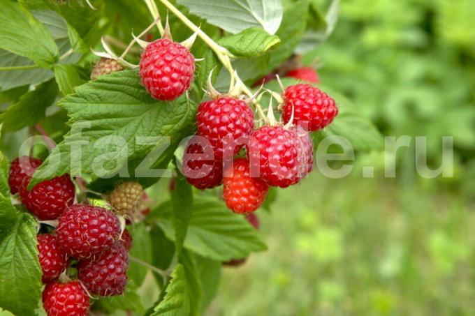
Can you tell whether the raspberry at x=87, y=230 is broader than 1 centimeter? yes
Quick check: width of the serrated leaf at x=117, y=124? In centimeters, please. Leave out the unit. 3.7
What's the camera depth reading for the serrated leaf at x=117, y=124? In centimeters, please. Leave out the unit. 34.9
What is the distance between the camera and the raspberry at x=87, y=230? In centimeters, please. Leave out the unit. 34.1
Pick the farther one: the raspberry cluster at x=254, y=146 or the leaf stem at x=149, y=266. leaf stem
